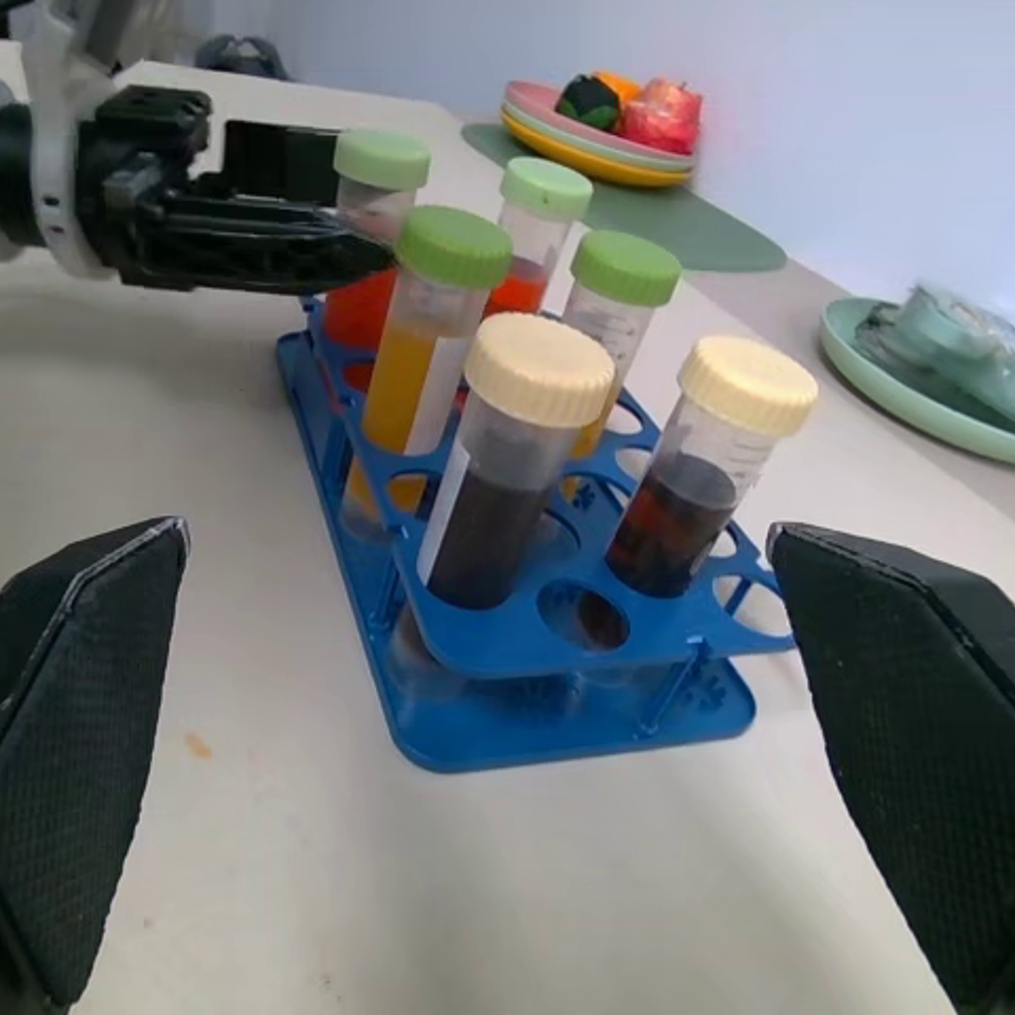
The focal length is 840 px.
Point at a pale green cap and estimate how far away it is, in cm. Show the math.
Pixel: (544, 189)
Endpoints: (504, 173), (587, 204)
Span in pixels = sqrt((587 - 504)^2 + (204 - 173)^2) = 89 px
Real span ≈ 3.3 cm
Depth = focal length * real span / span in pixels = 840 * 3.3 / 89 = 31.1 cm
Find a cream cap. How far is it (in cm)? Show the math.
Pixel: (533, 368)
Endpoints: (474, 344), (605, 397)
Span in pixels = sqrt((605 - 474)^2 + (397 - 344)^2) = 141 px
Real span ≈ 3.2 cm
Depth = focal length * real span / span in pixels = 840 * 3.2 / 141 = 19.1 cm
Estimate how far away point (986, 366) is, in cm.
48.5
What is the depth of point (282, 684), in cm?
24.4
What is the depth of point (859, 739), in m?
0.083
